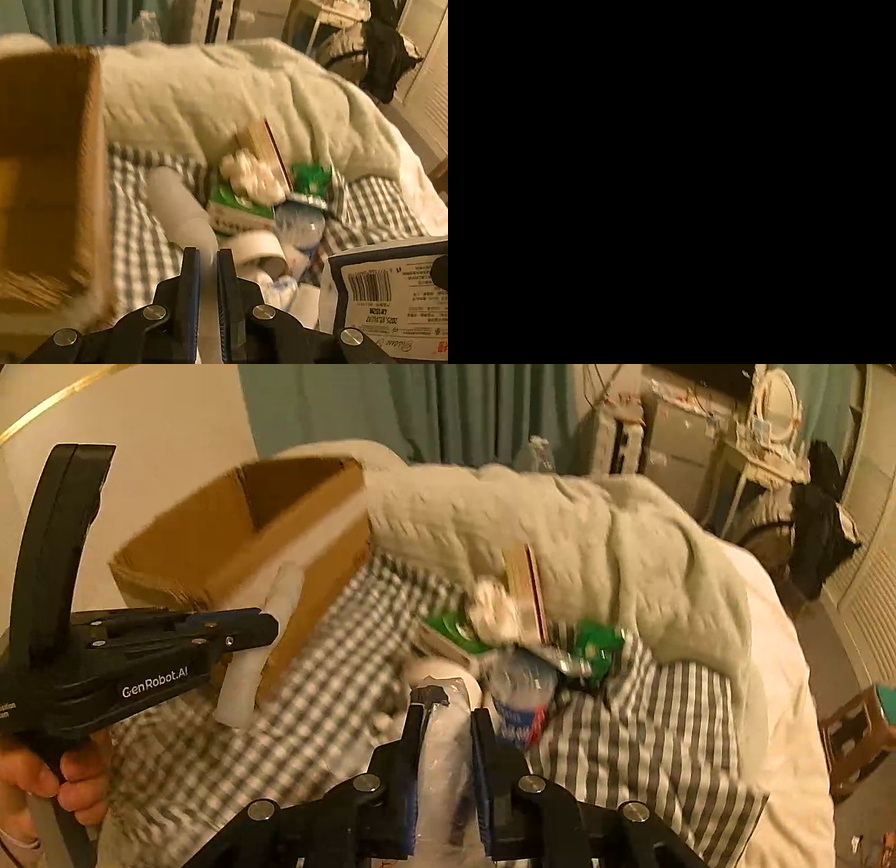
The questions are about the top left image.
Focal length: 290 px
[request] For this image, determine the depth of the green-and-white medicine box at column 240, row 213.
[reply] 307 mm
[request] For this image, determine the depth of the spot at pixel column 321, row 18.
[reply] 1802 mm
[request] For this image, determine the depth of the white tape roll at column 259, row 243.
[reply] 283 mm
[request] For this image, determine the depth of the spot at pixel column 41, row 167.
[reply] 309 mm
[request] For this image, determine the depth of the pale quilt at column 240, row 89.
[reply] 436 mm
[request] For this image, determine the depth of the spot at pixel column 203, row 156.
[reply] 424 mm
